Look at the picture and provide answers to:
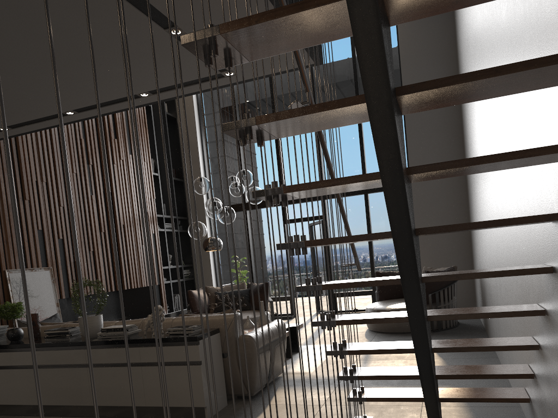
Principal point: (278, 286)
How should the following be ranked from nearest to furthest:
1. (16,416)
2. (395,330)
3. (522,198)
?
(522,198)
(16,416)
(395,330)

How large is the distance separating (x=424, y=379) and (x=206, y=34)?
2.07 meters

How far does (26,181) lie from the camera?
6.17 m

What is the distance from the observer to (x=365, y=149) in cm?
931

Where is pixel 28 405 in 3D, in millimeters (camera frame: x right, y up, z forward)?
(-2398, -1135, 4557)

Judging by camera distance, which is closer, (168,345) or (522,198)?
(522,198)

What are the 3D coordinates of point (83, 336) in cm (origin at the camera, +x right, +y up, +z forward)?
(-180, -46, 440)

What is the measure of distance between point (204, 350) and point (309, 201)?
28.0 feet

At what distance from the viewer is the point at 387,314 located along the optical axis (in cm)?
270

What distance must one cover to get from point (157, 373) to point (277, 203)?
98.5 inches

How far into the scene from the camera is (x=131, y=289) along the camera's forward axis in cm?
860

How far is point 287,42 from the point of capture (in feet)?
5.15

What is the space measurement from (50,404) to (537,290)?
4128mm

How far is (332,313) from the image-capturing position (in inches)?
111

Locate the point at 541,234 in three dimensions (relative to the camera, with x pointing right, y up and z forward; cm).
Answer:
(126, 25, 229)

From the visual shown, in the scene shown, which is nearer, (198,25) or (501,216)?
(198,25)

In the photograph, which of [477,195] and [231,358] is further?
[477,195]

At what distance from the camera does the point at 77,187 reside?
7.09m

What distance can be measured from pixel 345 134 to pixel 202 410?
7.07m

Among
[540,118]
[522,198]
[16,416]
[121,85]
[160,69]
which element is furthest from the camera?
[16,416]

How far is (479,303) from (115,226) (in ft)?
19.5

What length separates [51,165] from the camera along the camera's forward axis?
21.7 ft

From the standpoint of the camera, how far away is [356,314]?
2.83m
